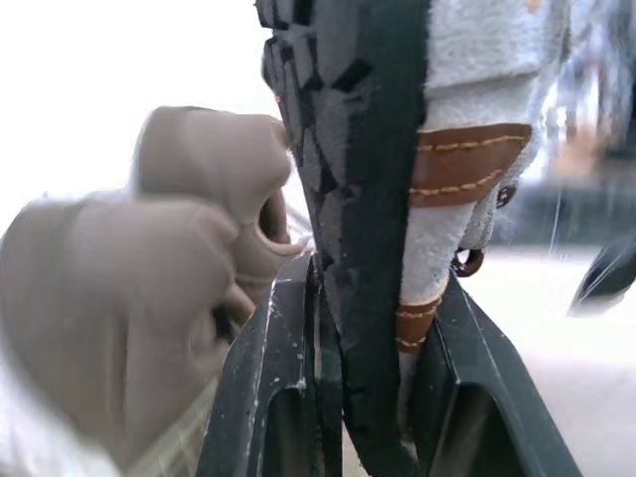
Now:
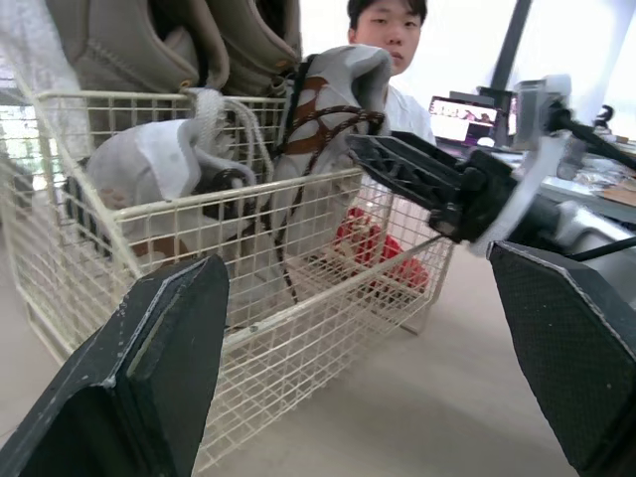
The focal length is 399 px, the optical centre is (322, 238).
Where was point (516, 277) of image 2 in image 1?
on the gripper
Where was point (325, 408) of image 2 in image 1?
out of view
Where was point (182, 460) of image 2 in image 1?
on the gripper
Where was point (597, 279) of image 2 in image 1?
on the gripper
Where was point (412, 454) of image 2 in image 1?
out of view
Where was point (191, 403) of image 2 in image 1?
on the gripper
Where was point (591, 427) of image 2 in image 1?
on the gripper
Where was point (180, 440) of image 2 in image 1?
on the gripper
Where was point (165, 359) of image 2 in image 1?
on the gripper
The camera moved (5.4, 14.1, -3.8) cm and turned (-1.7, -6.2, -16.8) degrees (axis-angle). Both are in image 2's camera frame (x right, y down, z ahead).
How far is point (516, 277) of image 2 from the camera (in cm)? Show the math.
In image 1: it moves with the camera, so can't triangulate
Depth by eye ≈ 8.8 cm
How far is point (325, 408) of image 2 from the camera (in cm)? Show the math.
In image 1: out of view, so can't triangulate
Depth by eye ≈ 26.0 cm
